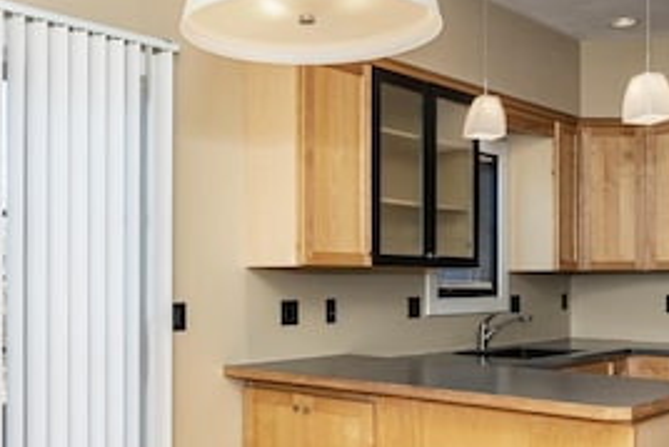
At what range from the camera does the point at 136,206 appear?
3.02 m

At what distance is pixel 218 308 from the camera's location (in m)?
3.36

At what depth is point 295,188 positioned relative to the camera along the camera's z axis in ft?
10.9

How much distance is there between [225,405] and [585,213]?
2794 millimetres

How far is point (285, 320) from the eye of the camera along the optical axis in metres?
3.65

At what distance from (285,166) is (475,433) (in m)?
1.26

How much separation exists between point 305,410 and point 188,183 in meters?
0.99

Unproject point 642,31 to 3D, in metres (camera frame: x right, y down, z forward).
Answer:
(1.78, -1.11, 5.29)

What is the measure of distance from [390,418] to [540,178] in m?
2.55

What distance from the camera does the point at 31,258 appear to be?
2680mm

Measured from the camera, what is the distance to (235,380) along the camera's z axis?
3.42 metres

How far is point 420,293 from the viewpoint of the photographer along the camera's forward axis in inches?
176

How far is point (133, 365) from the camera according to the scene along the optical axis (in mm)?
2984

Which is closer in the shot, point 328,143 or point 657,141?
point 328,143

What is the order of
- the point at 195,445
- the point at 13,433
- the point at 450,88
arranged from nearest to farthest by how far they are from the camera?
the point at 13,433 → the point at 195,445 → the point at 450,88

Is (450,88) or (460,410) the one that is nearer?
(460,410)

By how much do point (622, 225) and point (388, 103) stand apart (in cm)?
217

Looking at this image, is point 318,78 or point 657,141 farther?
point 657,141

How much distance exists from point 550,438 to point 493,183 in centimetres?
269

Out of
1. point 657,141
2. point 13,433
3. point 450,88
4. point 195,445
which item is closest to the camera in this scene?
point 13,433

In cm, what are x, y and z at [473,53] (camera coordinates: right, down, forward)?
(69, -86, 455)

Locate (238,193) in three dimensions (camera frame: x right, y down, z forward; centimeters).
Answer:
(-40, -12, 346)

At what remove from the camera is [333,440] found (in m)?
3.15
